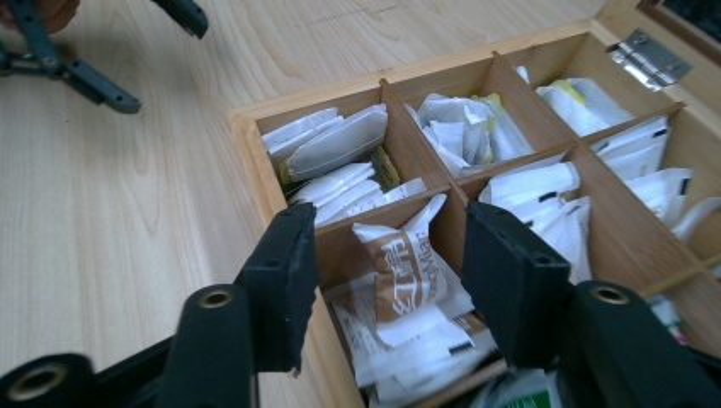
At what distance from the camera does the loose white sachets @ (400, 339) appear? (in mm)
148
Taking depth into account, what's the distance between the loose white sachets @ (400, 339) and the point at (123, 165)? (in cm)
22.0
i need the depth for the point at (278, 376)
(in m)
0.184
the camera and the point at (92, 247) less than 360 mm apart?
yes
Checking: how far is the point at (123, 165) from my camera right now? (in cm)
25.0
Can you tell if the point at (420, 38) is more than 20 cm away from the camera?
yes
